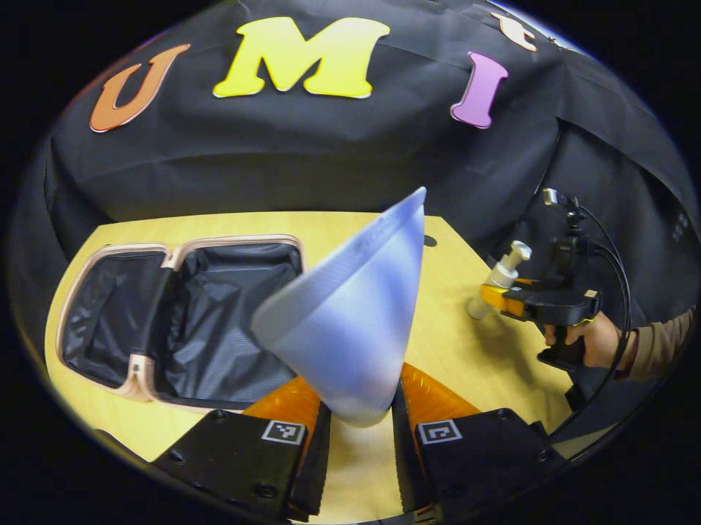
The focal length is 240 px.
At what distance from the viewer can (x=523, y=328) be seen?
1.298 ft

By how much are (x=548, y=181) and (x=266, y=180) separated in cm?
96.4

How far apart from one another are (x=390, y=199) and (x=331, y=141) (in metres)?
0.25

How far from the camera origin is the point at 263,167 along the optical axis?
0.46 metres

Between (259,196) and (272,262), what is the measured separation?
0.774 feet

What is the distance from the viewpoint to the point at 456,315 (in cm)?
40.7

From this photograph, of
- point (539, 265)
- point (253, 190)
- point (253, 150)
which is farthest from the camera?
point (539, 265)

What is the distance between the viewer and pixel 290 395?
94 mm

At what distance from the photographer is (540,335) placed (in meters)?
0.38

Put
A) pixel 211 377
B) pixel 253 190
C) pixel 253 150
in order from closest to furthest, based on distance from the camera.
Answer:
pixel 211 377 < pixel 253 150 < pixel 253 190

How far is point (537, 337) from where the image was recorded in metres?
0.38

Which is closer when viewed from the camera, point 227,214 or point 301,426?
point 301,426

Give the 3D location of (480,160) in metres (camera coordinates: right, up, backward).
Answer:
(0.391, 0.364, -0.565)

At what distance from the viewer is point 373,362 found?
0.07 metres

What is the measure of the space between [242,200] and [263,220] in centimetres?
8.2

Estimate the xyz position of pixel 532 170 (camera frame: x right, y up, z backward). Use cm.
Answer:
(66.6, 39.6, -59.5)

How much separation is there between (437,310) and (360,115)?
1.657 feet

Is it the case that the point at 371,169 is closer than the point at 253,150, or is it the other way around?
the point at 253,150

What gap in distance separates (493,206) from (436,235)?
31.9 centimetres

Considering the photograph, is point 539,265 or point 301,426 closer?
point 301,426

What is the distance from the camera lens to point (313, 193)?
55.2 centimetres

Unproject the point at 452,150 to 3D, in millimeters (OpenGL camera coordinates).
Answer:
(278, 360, -531)

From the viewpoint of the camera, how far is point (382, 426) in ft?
0.73
